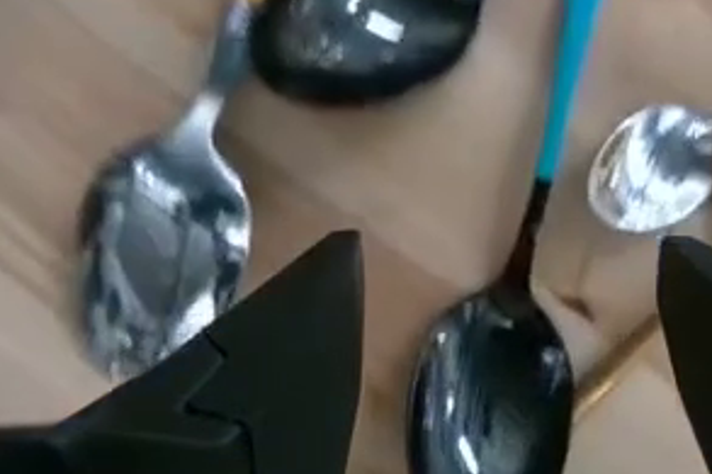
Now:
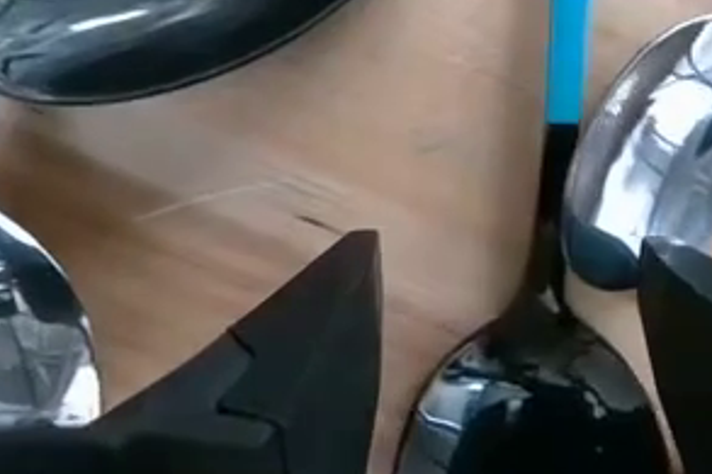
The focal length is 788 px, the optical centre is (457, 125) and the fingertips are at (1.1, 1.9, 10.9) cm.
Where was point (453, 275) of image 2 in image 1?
[456, 259]
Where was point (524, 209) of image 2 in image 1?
[512, 226]
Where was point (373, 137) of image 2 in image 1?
[422, 167]
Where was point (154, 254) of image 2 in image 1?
[281, 214]
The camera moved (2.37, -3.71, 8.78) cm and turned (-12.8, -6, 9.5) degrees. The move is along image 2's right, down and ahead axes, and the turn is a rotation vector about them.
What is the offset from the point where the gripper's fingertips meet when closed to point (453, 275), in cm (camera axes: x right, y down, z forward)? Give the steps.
Same point in image 1: (456, 259)
Lens distortion: small
Without the rotation = (456, 259) rotated by (12.8, 6, -9.5) degrees = (546, 74)
Disparity in y = 74 - 275 = -201 px
Pixels from centre = 74 - 125 = -51 px
Depth = (focal length * move down - pixels from centre * move ahead) / disparity = (788 * (-3.71) - (-51) * 8.78) / (-201) = (-2923.48 - (-447.78)) / (-201) = -2475.7 / (-201) = 12.3 cm
Right of the camera = (x - centre x) * depth / focal length = (453 - 457) * 12.3 / 788 = -0.1 cm
Down from the camera = (y - centre y) * depth / focal length = (275 - 125) * 12.3 / 788 = 2.3 cm
From the fingertips = (right, down, depth) - fingertips = (-0.1, 2.3, 12.3) - (1.1, 1.9, 10.9) = (-1.2, 0.4, 1.4) cm
Between the fingers? maybe
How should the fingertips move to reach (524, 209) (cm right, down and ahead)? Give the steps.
Same point in image 1: (512, 226)
Lens distortion: small
Without the rotation = (512, 226) rotated by (12.8, 6, -9.5) degrees = (597, 32)
Disparity in y = 32 - 209 = -177 px
Pixels from centre = 32 - 125 = -93 px
Depth = (focal length * move down - pixels from centre * move ahead) / disparity = (788 * (-3.71) - (-93) * 8.78) / (-177) = (-2923.48 - (-816.54)) / (-177) = -2106.94 / (-177) = 11.9 cm
Right of the camera = (x - centre x) * depth / focal length = (524 - 457) * 11.9 / 788 = 1.0 cm
Down from the camera = (y - centre y) * depth / focal length = (209 - 125) * 11.9 / 788 = 1.3 cm
From the fingertips = (right, down, depth) - fingertips = (1.0, 1.3, 11.9) - (1.1, 1.9, 10.9) = (-0.1, -0.6, 1.0) cm
Between the fingers? maybe
